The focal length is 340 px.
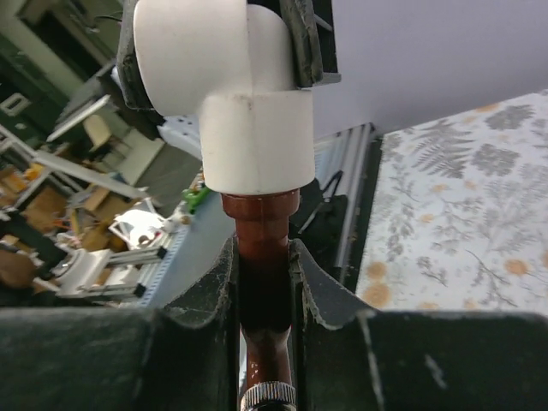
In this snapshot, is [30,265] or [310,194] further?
[30,265]

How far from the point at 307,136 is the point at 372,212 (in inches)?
18.50

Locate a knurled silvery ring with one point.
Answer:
[268, 396]

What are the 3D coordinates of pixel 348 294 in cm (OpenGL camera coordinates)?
(2.0, -2.3, -8.8)

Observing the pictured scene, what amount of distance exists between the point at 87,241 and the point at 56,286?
1969 mm

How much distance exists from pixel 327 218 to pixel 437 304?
0.228m

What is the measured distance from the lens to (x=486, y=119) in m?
0.538

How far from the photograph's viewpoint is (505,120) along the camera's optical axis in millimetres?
515

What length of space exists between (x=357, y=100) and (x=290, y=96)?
654 millimetres

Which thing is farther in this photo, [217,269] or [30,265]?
[30,265]

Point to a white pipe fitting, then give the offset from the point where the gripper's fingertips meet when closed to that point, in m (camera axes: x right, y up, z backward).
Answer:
[247, 111], offset (-0.005, 0.044, 0.056)

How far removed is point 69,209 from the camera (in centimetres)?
303.4

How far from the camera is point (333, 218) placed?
57.7 cm

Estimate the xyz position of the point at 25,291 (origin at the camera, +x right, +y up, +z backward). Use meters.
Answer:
(-0.684, -0.235, -0.918)

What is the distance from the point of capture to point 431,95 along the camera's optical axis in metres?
0.640

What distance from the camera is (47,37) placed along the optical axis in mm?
3631

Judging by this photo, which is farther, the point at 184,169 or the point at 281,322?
the point at 184,169

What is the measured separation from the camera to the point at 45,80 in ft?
12.335

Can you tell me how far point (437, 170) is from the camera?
20.85 inches

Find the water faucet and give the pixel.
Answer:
[264,258]
